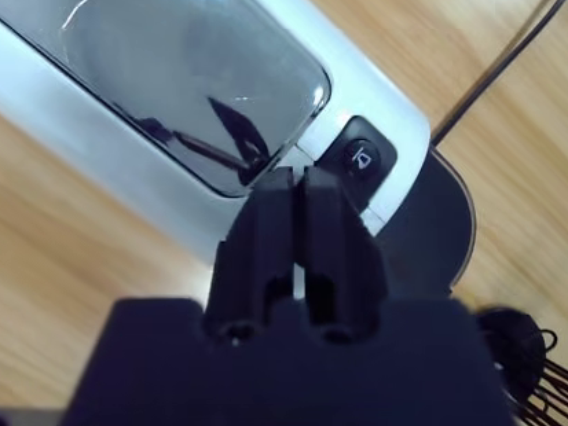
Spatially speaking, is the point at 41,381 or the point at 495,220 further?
the point at 495,220

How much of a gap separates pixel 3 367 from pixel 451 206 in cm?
34.4

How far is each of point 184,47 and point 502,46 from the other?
1.171 ft

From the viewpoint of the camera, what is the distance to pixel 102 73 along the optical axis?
110mm

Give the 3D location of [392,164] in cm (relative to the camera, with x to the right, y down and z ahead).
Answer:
(3.4, -1.5, 12.6)

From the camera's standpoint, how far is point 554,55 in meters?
0.377

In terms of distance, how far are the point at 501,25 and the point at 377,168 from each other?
0.331m

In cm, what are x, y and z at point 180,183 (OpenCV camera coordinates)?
(-3.1, -0.9, 12.2)

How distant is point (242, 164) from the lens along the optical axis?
0.119 metres

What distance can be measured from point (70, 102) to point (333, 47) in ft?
0.258

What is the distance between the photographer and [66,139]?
12.2 centimetres

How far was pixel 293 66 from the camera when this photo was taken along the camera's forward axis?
0.118 meters

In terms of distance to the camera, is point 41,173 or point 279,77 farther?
point 41,173

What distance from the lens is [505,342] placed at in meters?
0.393

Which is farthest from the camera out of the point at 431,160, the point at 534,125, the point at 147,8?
the point at 534,125

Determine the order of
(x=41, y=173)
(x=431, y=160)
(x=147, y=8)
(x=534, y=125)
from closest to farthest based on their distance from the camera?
(x=147, y=8) → (x=431, y=160) → (x=41, y=173) → (x=534, y=125)

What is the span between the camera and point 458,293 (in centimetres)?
38.9

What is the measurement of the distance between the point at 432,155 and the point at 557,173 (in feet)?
0.947

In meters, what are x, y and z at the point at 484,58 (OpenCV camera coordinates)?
(0.182, -0.140, 0.364)

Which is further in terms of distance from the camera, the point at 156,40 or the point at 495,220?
the point at 495,220

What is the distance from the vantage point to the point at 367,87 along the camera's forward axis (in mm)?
127

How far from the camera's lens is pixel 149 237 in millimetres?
328

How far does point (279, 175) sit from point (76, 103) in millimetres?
61
